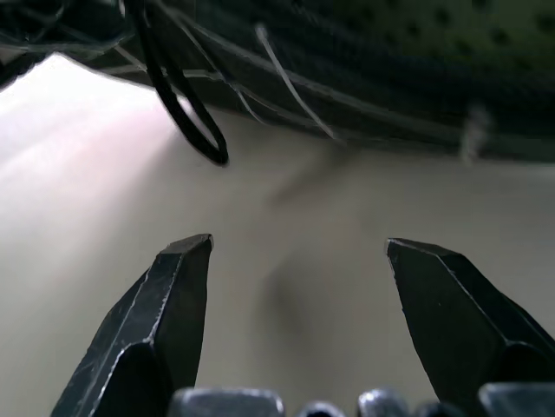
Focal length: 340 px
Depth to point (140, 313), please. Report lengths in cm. Roughly 6.1 cm
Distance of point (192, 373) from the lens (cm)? Roughly 7.2 cm
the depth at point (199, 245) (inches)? Roughly 3.5 in
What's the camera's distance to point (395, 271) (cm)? Roughly 9.5 cm
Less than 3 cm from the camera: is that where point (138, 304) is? No
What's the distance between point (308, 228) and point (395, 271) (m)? Roughly 0.047 m
